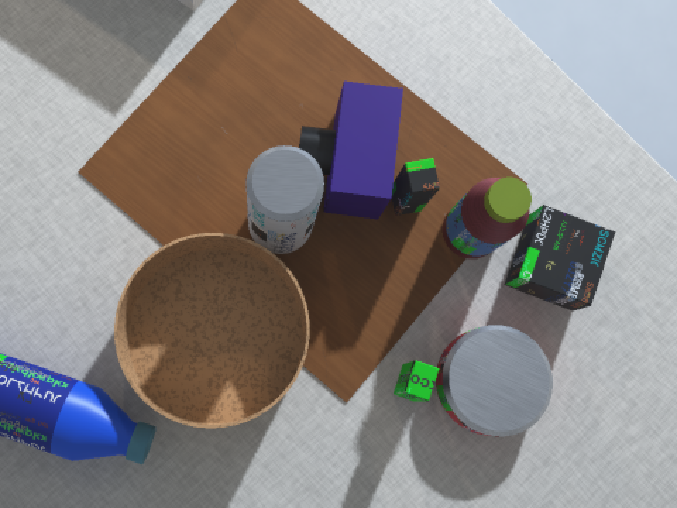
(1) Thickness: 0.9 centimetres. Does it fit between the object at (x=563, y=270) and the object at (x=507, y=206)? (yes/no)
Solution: Yes.
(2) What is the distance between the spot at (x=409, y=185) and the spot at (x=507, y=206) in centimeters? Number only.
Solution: 7.5
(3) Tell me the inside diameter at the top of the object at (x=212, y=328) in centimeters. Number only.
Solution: 14.0
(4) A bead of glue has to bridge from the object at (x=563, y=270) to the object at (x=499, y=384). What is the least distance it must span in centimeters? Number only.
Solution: 3.7
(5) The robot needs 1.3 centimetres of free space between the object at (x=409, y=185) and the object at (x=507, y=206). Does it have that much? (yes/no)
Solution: Yes.
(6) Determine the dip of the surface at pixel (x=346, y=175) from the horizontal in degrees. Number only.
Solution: 0
